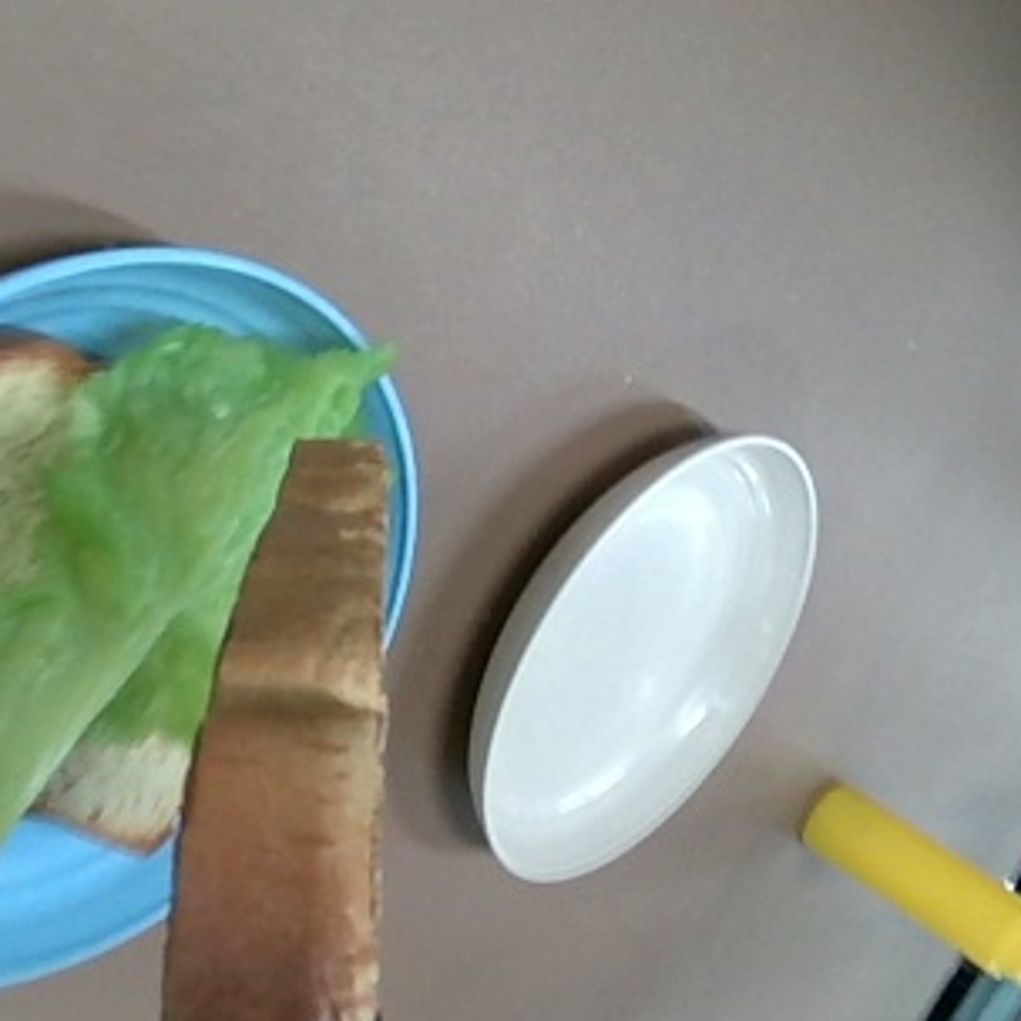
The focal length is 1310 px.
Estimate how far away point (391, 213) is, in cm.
34.8
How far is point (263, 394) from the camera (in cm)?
29.0
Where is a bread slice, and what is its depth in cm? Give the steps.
Location: (270, 965)
Opposite edges: (172, 907), (376, 912)
Size in the image = sqrt((376 - 172)**2 + (912 - 907)**2) = 204 px
Actual size ~ 1.8 cm
Depth = focal length * actual size / size in the image = 1310 * 1.8 / 204 = 11.6 cm
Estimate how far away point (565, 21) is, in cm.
35.8
